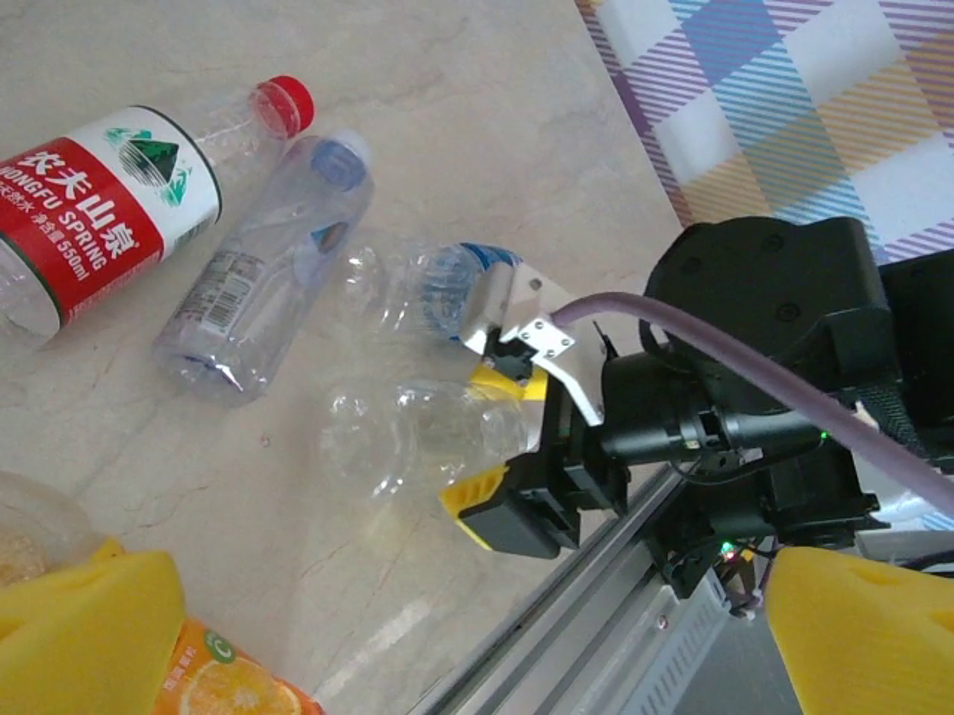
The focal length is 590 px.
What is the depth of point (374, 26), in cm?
46.6
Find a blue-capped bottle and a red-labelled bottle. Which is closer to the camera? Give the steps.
Blue-capped bottle: at (224, 343), depth ≈ 25.8 cm
Red-labelled bottle: at (100, 201), depth ≈ 22.9 cm
Compare the depths: 22.9 < 25.8
Closer: red-labelled bottle
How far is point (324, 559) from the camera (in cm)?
30.6
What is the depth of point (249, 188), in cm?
31.3
